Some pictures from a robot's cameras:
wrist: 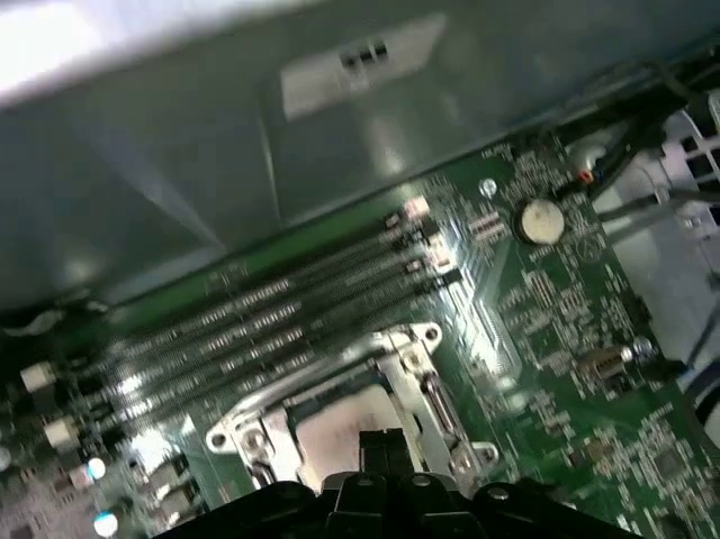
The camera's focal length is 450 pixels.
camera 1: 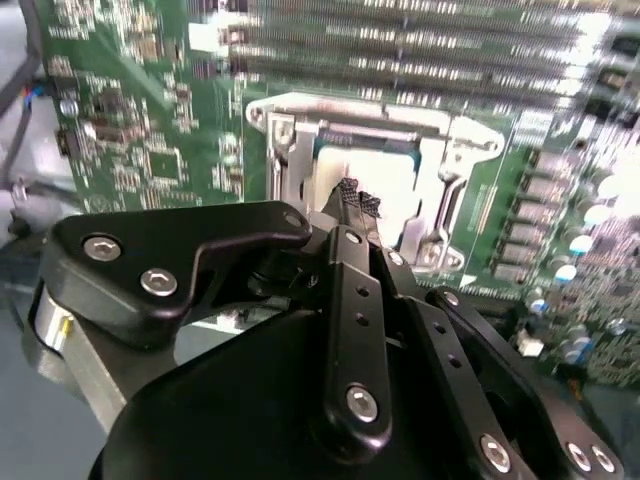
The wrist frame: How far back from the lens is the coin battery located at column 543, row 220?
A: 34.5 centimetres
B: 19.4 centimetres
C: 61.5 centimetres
B: 19.4 centimetres
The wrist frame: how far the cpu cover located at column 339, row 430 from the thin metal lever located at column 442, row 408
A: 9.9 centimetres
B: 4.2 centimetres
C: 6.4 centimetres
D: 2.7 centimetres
B: 4.2 centimetres
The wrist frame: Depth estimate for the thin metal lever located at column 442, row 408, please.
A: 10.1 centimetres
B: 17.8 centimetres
B: 17.8 centimetres
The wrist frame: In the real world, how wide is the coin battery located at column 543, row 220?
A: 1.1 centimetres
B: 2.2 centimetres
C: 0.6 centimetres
B: 2.2 centimetres
